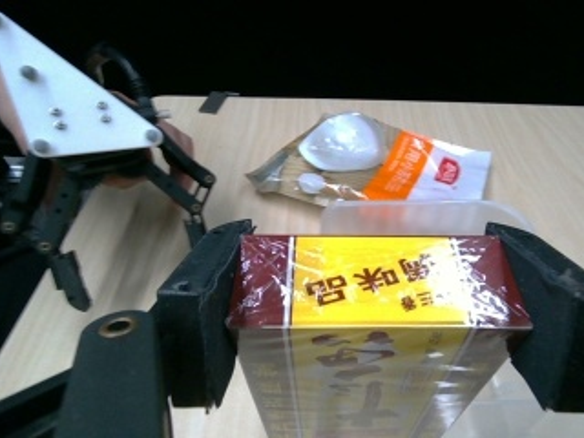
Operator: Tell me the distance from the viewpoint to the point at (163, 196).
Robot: 39 centimeters
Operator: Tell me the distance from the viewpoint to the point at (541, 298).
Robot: 7 centimeters
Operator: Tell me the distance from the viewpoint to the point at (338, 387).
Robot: 9 centimeters
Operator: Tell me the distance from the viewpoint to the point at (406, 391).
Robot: 9 centimeters
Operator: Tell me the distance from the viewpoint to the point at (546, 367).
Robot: 7 centimeters
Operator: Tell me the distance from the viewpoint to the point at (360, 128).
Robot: 40 centimeters
